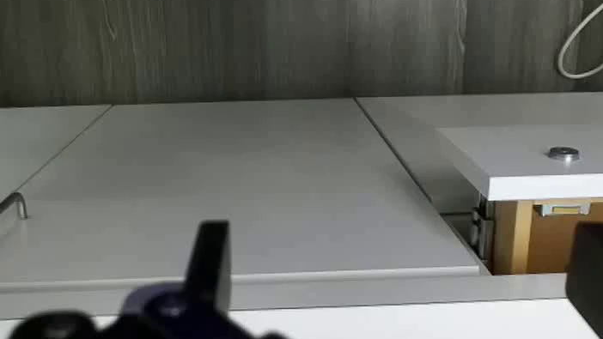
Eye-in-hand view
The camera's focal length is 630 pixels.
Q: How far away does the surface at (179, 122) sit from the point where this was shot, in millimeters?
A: 952 millimeters
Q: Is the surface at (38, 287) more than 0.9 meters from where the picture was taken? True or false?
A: false
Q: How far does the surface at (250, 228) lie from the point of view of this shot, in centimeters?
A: 55.2 centimeters
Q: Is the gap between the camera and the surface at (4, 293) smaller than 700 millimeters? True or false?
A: true
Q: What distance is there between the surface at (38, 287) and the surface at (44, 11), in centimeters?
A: 85.4 centimeters
